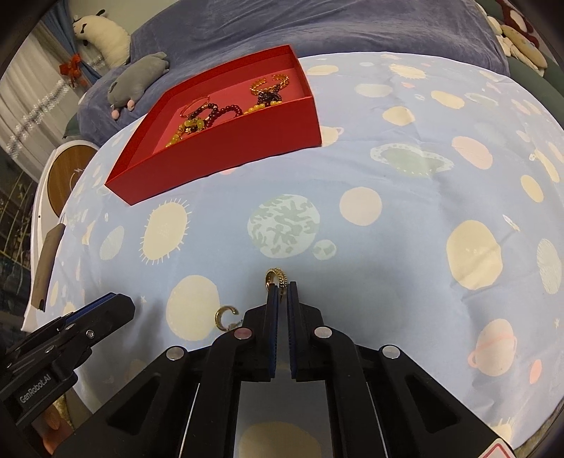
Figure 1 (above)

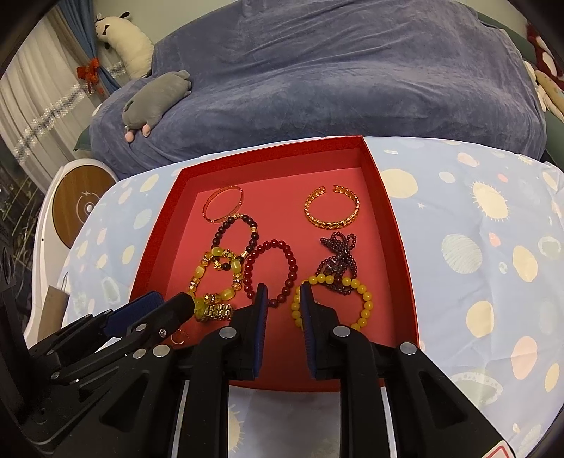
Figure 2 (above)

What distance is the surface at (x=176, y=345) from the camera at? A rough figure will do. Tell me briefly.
18 cm or so.
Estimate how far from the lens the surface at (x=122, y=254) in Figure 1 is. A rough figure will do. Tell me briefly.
Maybe 19 cm.
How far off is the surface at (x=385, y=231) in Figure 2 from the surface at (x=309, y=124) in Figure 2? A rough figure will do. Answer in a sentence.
I get 60 cm.
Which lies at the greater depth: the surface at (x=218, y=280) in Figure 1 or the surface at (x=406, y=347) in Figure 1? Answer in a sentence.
The surface at (x=218, y=280) in Figure 1 is the farther one.
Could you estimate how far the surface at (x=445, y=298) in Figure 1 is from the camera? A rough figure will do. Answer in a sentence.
The surface at (x=445, y=298) in Figure 1 sits about 10 cm away.
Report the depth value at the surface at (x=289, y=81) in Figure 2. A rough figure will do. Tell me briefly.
64 cm, roughly.
